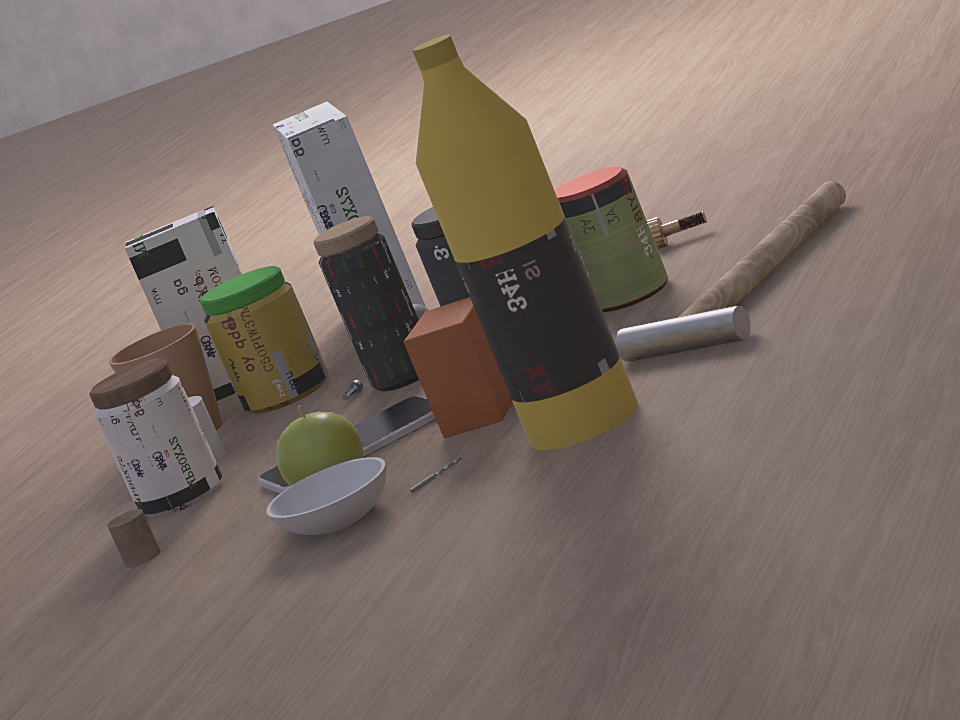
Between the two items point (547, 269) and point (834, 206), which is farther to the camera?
point (834, 206)

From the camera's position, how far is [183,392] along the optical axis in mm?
2056

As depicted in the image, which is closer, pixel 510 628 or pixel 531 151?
pixel 510 628

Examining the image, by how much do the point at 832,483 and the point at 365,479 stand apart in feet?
1.52

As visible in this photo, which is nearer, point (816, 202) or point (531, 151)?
point (531, 151)

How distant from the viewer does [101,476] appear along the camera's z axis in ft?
7.44

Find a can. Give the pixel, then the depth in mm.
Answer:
(612,237), 2094 mm

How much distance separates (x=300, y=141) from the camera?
91.07 inches

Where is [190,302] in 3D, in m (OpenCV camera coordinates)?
(-0.279, -0.055, 2.349)

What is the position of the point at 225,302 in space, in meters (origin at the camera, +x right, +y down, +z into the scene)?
(-0.232, -0.053, 2.223)

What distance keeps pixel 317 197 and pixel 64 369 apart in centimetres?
60.7

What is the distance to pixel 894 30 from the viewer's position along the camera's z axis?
110.44 inches

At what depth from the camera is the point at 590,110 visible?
3072 mm

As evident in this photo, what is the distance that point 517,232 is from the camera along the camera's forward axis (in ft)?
5.79

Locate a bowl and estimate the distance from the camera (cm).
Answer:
(330, 497), 188.3 cm

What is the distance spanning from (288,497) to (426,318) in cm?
19.9

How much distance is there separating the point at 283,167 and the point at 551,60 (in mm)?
426

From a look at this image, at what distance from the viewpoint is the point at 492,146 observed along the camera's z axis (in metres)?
1.75

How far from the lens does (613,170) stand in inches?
83.42
